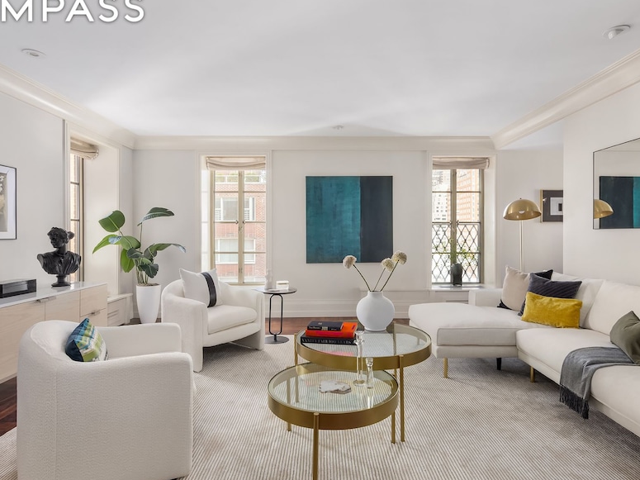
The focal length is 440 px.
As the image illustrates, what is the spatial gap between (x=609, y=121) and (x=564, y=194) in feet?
2.72

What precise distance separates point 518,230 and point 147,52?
4.87 m

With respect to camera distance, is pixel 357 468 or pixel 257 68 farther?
pixel 257 68

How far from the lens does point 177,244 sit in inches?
224

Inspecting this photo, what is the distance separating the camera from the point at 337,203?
5.87 meters

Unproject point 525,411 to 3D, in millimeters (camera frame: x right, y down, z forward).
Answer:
(1293, 1075, 2733)

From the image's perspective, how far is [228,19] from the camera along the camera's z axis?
8.69 ft

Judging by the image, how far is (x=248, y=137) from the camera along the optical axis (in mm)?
5800

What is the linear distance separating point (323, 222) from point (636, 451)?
166 inches

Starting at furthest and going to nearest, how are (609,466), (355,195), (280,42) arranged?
(355,195) → (280,42) → (609,466)

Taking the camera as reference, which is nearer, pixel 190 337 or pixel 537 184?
pixel 190 337

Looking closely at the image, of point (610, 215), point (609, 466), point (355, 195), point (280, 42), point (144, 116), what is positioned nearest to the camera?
point (609, 466)

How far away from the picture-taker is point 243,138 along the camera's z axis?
5.82 metres

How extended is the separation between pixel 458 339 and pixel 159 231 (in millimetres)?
4145

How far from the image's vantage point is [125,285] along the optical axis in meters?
5.61

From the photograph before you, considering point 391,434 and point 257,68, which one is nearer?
point 391,434

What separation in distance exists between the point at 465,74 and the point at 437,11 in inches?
43.4

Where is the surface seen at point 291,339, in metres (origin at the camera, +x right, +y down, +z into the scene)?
(-0.29, 1.04, 4.60)

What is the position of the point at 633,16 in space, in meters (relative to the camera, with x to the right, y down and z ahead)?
(1.82, -1.30, 2.57)

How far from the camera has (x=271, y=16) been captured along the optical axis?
103 inches

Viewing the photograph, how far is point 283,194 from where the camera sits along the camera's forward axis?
5.89m

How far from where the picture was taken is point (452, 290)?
5.82 metres

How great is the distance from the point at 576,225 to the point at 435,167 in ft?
7.59
